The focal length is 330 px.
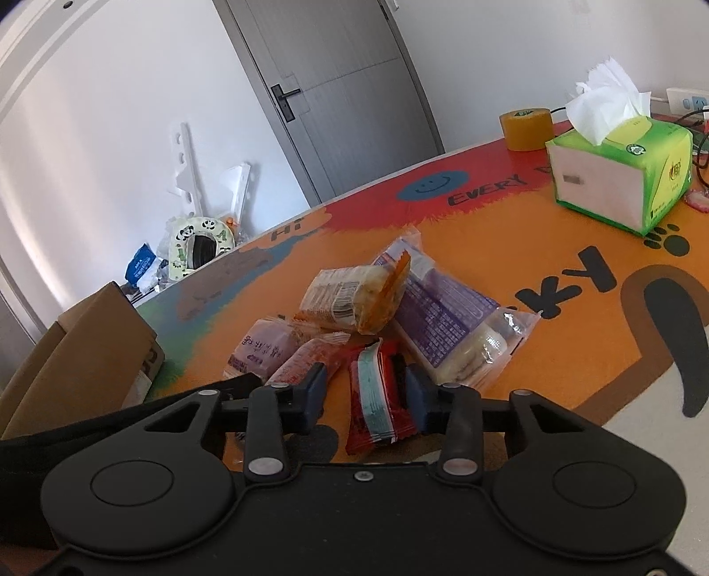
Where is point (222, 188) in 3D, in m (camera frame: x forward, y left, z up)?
(1.707, 0.816, 0.593)

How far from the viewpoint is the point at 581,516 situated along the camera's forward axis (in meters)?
0.037

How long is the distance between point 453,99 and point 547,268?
4.865 feet

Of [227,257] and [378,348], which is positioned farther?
[227,257]

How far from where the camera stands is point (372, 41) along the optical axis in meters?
1.446

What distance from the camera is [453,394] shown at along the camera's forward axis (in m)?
0.092

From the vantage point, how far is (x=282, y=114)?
1582 millimetres

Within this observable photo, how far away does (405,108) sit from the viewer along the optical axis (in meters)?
1.680

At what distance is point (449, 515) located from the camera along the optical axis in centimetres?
4.4

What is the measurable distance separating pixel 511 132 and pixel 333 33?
159.6 cm

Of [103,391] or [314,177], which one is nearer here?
[103,391]

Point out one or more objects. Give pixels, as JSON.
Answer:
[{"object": "purple-and-clear biscuit pack", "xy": [452, 328]}]

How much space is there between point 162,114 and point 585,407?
2083mm

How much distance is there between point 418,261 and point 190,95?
6.245 feet

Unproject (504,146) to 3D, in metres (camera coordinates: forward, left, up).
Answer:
(0.436, -0.213, 0.222)

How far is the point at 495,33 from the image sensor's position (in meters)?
0.761

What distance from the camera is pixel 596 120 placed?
17.7cm

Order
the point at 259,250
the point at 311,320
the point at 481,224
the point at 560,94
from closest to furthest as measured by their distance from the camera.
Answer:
the point at 311,320 → the point at 481,224 → the point at 259,250 → the point at 560,94
